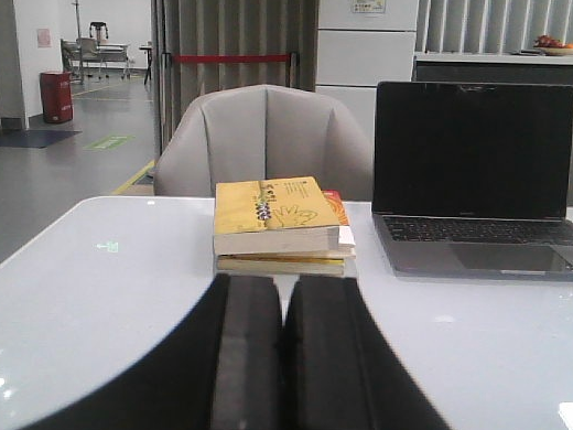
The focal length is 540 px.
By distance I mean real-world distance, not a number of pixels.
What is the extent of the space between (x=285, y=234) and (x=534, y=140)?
0.469m

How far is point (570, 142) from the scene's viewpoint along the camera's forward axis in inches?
33.40

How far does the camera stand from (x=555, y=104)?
838mm

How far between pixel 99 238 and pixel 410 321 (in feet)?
1.478

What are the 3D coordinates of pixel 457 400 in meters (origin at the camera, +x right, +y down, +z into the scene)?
(0.137, 0.148, 0.442)

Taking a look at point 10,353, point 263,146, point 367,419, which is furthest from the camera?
point 263,146

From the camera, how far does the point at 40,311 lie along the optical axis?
0.571m

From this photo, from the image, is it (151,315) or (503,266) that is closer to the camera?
(151,315)

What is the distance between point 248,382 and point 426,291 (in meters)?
0.570

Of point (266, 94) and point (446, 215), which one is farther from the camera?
point (266, 94)

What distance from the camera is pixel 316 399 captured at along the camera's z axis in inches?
3.04

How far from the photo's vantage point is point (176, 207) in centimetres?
90.9

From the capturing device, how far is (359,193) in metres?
1.208

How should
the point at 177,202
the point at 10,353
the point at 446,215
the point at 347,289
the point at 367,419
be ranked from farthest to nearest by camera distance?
the point at 177,202 → the point at 446,215 → the point at 10,353 → the point at 347,289 → the point at 367,419

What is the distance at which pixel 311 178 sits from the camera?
0.820 metres

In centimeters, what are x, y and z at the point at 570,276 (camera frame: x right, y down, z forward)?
(34.1, 7.3, 65.9)

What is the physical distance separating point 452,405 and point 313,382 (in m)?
0.397

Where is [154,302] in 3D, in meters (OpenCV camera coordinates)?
(-0.143, 0.095, 0.593)

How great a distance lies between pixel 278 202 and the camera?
719 millimetres

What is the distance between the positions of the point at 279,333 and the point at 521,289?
605 millimetres

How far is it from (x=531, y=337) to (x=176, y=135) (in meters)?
0.870

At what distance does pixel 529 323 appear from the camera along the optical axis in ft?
1.838

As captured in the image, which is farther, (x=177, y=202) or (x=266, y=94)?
(x=266, y=94)
